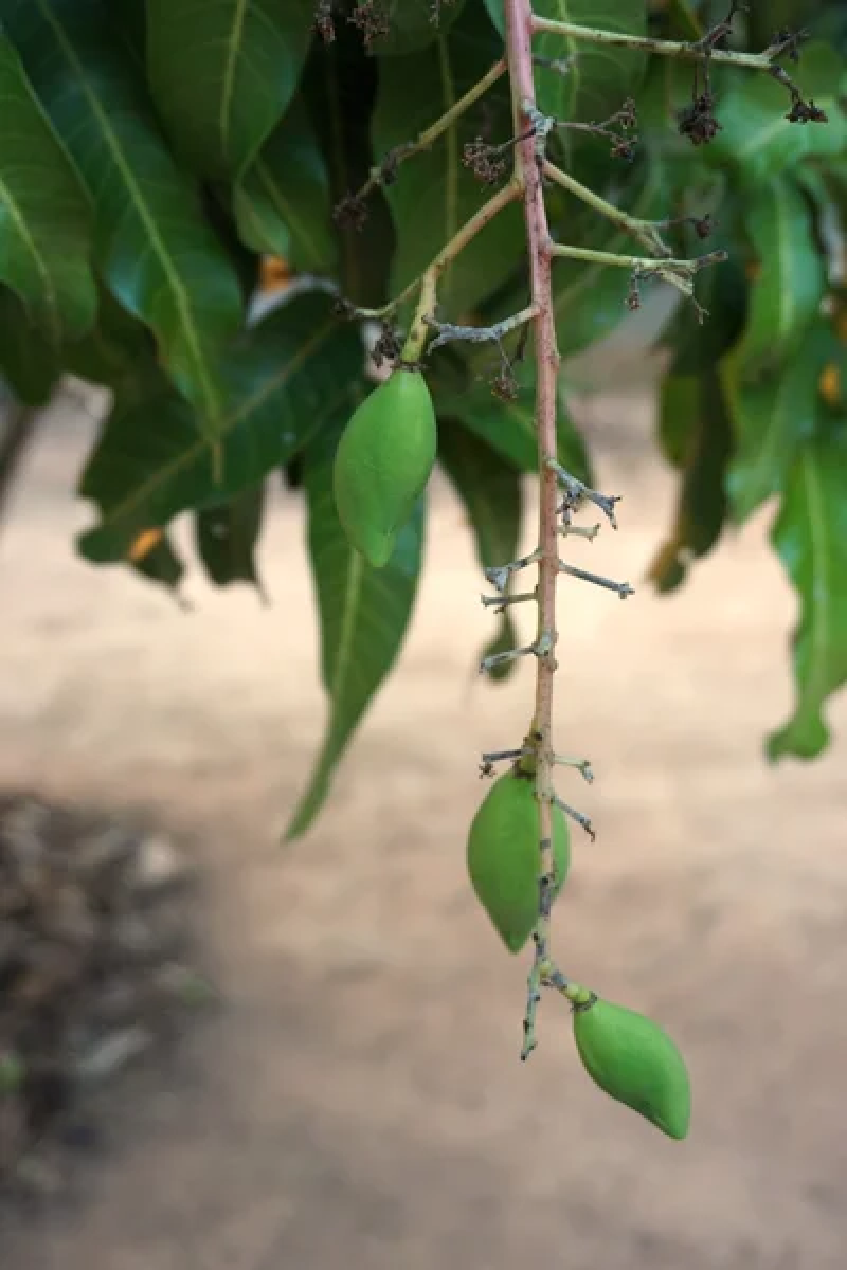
Input: Give your best guess for how wide the branch located at 428,134 is. I need it in cm.
Output: 0.4 cm
Input: Length of the green unripe mango located at 384,464 (longest side)?
a) 2.3 cm b) 4.4 cm c) 8.5 cm d) 16.4 cm
Output: b
Input: What's the biggest dimension of the branch located at 428,134?
a) 5.3 cm b) 11.6 cm c) 25.3 cm
Output: a
